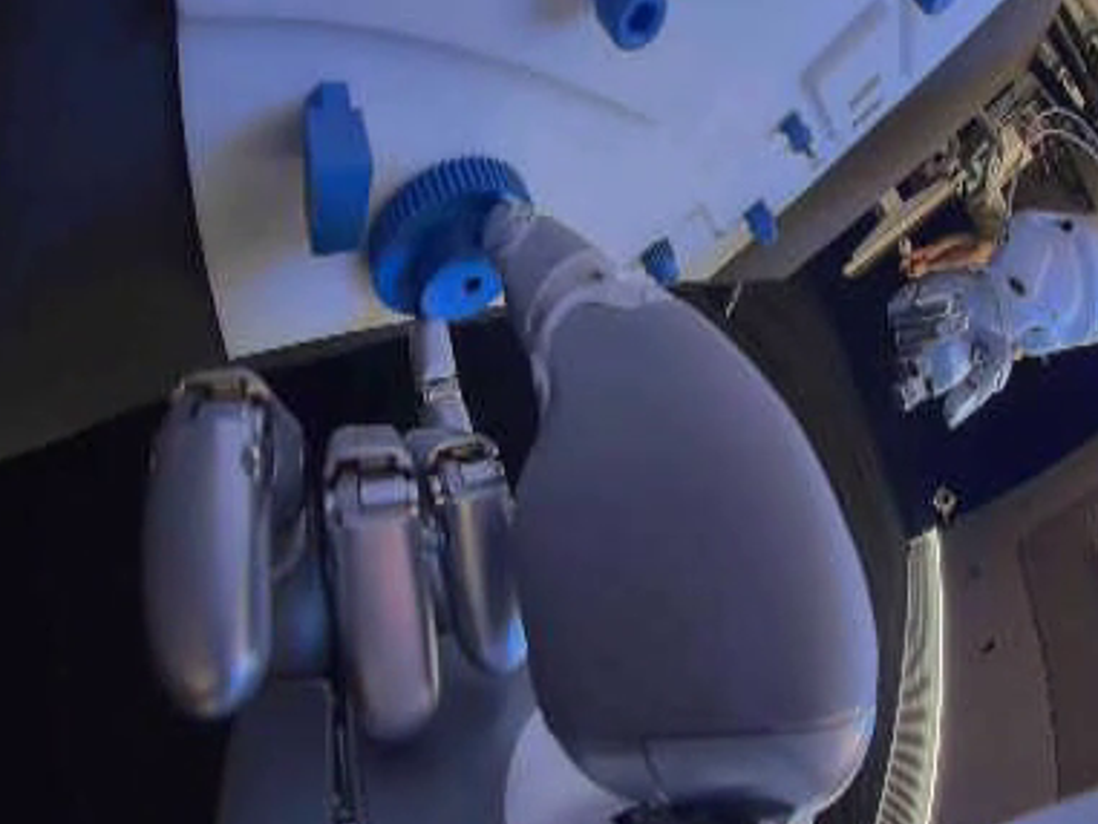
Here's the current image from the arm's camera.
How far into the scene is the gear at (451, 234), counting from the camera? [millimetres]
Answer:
~119 mm
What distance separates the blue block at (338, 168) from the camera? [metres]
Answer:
~0.061 m
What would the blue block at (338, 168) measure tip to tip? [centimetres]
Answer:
~3.0 cm
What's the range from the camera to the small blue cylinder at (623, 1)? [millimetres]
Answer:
~56 mm
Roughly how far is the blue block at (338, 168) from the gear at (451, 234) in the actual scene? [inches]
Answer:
~2.3 in
